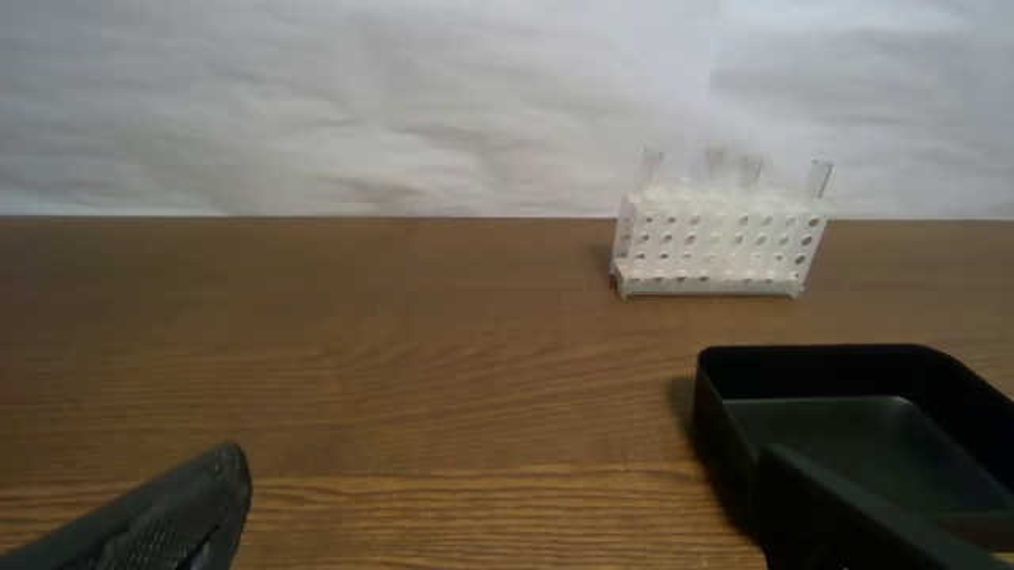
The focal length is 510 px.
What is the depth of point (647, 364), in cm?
39.9
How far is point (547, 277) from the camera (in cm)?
51.1
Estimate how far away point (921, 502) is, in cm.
29.5
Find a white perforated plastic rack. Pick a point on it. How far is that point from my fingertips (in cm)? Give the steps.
Where the fingertips would meet: at (498, 475), depth ≈ 9.7 cm
White perforated plastic rack: at (720, 235), depth ≈ 44.6 cm
Forward = object depth - fingertip depth = 44.6 - 9.7 = 34.9 cm
Right of the fingertips ≈ 19.4 cm
Down from the fingertips ≈ -8.1 cm
Straight-line distance = sqrt(forward^2 + right^2 + down^2) = sqrt(34.9^2 + 19.4^2 + (-8.1)^2) = 40.7 cm
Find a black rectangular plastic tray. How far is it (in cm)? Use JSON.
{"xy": [881, 409], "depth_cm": 36.1}
